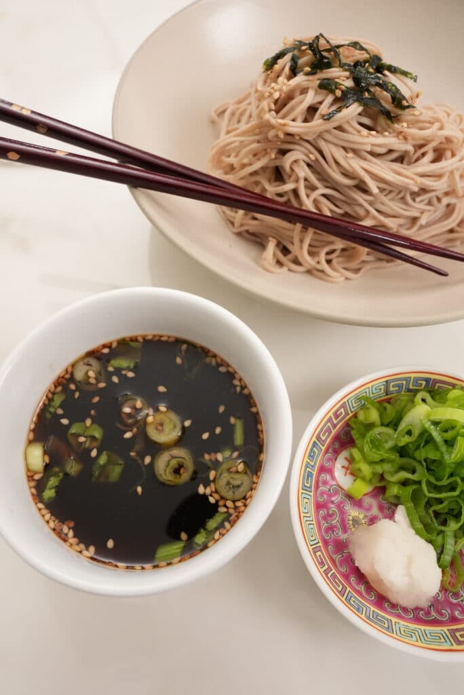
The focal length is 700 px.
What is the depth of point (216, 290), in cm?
32.9
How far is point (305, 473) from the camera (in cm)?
27.7
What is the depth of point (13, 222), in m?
0.343
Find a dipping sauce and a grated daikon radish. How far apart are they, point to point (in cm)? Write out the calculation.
Dipping sauce: pixel (144, 452), depth ≈ 26.2 cm
Grated daikon radish: pixel (397, 560), depth ≈ 26.4 cm
Difference in the image plane ≈ 10.4 cm
Depth difference = 26.4 − 26.2 = 0.2 cm
Straight-line distance = √(difference in the image plane² + depth difference²) = √(10.4² + 0.2²) = 10.4 cm
